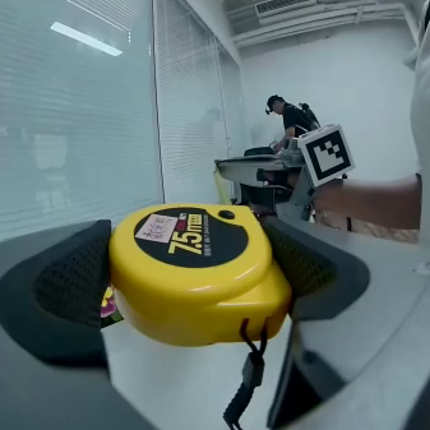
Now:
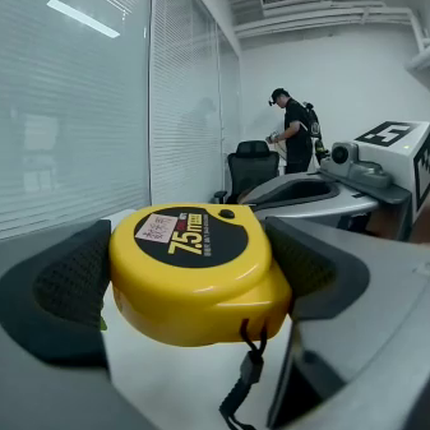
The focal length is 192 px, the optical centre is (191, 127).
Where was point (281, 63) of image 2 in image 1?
[281, 68]
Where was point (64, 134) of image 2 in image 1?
[75, 152]
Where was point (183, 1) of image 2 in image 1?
[180, 16]
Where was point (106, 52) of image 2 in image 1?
[110, 71]
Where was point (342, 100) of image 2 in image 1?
[342, 101]
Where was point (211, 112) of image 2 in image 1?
[212, 122]
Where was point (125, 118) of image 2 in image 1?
[131, 133]
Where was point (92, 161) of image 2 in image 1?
[101, 176]
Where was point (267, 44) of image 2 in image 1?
[264, 50]
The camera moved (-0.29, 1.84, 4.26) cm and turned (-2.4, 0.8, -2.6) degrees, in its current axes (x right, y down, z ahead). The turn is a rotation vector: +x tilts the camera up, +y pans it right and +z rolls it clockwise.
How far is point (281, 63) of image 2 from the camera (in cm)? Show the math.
Same point in image 1: (281, 68)
Lens distortion: too large to triangulate
Estimated depth ≈ 278.7 cm
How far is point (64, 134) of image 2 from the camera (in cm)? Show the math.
Same point in image 1: (75, 152)
Lens distortion: too large to triangulate
Estimated depth ≈ 52.6 cm
